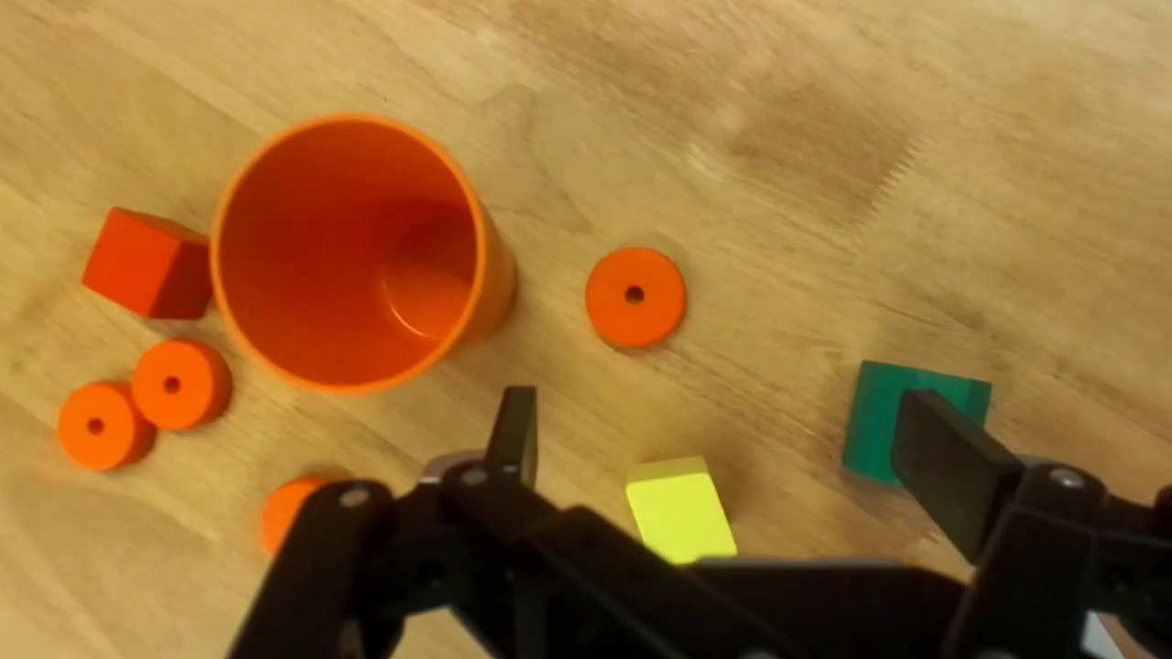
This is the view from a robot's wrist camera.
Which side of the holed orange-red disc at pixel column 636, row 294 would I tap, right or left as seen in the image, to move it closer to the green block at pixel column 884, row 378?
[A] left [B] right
[A] left
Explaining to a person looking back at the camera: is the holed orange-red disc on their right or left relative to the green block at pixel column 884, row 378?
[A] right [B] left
[A] right
